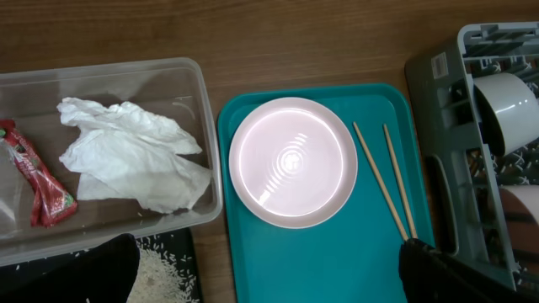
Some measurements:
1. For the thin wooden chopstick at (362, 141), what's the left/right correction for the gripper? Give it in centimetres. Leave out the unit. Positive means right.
14.6
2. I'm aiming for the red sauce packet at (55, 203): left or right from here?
left
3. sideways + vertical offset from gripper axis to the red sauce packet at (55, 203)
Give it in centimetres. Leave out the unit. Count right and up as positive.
(-26.4, -13.1)
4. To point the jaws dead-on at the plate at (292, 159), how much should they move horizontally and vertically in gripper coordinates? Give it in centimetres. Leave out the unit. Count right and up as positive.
(3.3, -11.6)
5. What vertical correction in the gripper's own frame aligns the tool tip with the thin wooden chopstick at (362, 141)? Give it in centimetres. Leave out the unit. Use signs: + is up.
-10.3
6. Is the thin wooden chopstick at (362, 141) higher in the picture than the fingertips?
yes
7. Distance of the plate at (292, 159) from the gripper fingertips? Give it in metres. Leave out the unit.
0.313
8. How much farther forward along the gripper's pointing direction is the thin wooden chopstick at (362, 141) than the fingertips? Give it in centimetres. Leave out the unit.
32.5
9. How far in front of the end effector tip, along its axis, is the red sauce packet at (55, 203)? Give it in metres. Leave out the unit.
0.200
